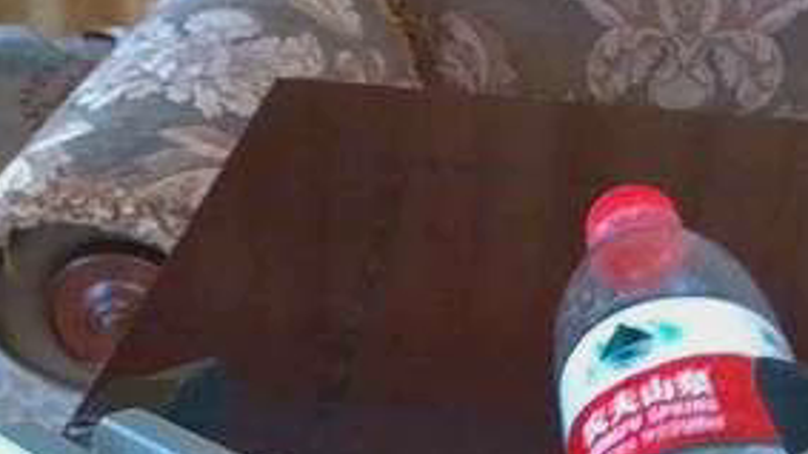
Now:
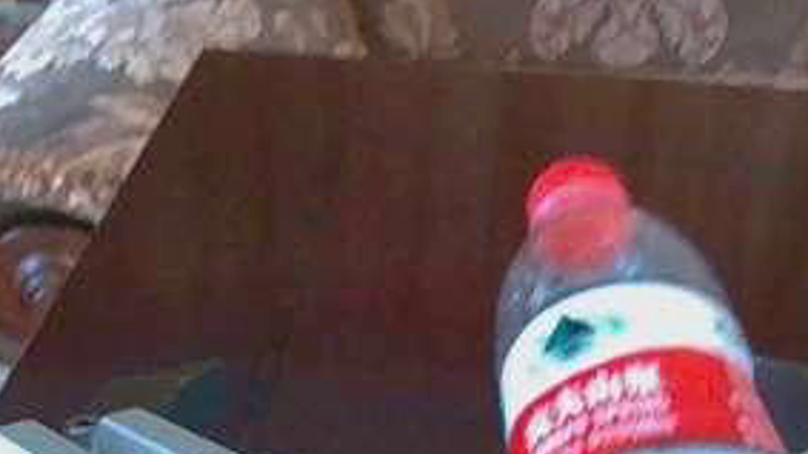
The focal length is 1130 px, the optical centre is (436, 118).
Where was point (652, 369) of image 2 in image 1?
[702, 373]
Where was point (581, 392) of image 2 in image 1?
[635, 394]
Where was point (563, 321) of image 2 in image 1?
[618, 329]
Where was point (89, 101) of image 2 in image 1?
[159, 133]
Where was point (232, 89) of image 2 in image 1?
[301, 120]
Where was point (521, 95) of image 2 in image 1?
[579, 127]
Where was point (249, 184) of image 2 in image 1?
[320, 205]
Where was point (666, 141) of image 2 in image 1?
[720, 172]
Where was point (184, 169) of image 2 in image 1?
[258, 191]
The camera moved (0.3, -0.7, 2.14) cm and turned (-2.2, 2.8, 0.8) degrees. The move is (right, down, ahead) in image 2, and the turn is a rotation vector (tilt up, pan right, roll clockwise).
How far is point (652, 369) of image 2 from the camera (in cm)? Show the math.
Same point in image 1: (702, 373)
Lens distortion: small
Corrected for the turn = (702, 373) rotated by (2.2, -2.8, -0.8) degrees = (646, 322)
Shift in y = 322 − 369 = -47 px
Pixels from centre = 322 − 118 = 204 px
Depth = (focal length × move down − pixels from centre × move ahead) ÷ shift = (1130 × (-0.7) − 204 × 2.14) ÷ (-47) = (-791 − 436.56) ÷ (-47) = -1227.56 ÷ (-47) = 26.1 cm
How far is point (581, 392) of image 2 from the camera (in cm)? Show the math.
Same point in image 1: (635, 394)
Lens distortion: small
Corrected for the turn = (635, 394) rotated by (2.2, -2.8, -0.8) degrees = (581, 344)
Shift in y = 344 − 392 = -48 px
Pixels from centre = 344 − 118 = 226 px
Depth = (focal length × move down − pixels from centre × move ahead) ÷ shift = (1130 × (-0.7) − 226 × 2.14) ÷ (-48) = (-791 − 483.64) ÷ (-48) = -1274.64 ÷ (-48) = 26.6 cm
